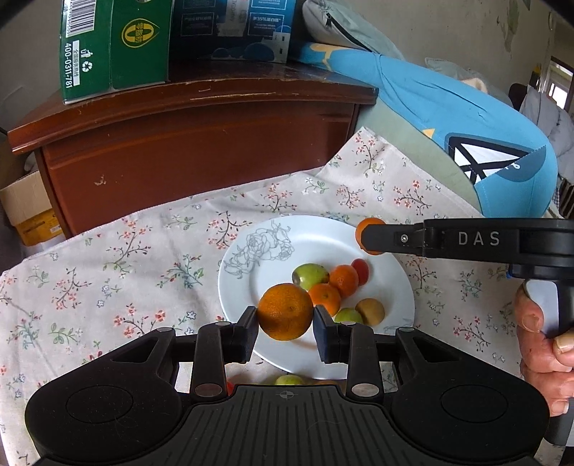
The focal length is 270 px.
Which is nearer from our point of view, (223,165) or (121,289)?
(121,289)

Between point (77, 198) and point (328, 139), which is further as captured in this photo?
point (328, 139)

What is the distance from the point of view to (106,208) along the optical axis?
0.271m

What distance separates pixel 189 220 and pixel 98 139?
148 mm

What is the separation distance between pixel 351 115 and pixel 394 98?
77 mm

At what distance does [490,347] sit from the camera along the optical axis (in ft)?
0.785

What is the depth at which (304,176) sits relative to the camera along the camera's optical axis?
15.78 inches

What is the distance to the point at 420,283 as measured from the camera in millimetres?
305

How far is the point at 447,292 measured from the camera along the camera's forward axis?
11.52 inches

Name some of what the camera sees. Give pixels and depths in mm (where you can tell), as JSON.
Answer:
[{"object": "green carton", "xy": [114, 47]}, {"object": "wooden nightstand", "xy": [201, 143], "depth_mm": 291}, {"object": "blue carton", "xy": [233, 25], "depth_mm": 367}, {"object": "floral cloth", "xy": [107, 269], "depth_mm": 247}, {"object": "red tomato", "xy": [360, 270], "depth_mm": 276}, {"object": "white plate", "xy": [244, 301]}]

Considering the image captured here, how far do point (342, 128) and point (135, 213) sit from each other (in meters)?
0.330

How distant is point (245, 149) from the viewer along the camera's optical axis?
1.096 feet

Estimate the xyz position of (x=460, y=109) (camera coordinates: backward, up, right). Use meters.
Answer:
(-0.255, 0.176, 0.219)

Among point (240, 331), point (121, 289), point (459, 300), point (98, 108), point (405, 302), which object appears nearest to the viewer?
point (240, 331)

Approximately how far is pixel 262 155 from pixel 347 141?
0.132 m

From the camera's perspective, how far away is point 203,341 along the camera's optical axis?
8.8 cm

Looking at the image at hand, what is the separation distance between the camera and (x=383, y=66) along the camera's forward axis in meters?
0.330

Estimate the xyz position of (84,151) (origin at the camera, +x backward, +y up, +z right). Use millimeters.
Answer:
(-211, 102, -216)
